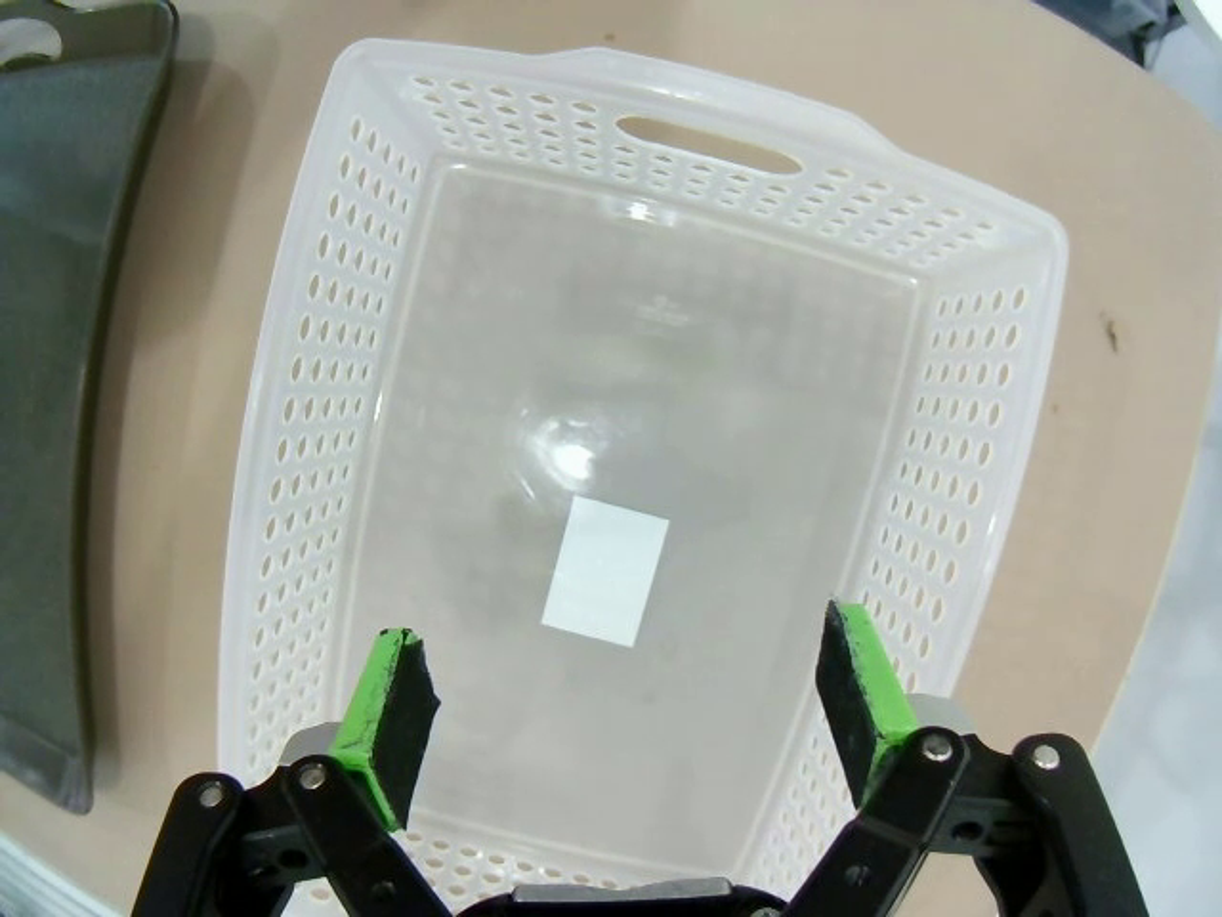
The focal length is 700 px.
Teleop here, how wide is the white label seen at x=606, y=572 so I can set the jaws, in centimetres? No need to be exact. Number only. 4
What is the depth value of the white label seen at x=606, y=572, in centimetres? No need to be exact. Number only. 25
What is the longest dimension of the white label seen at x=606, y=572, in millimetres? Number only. 51
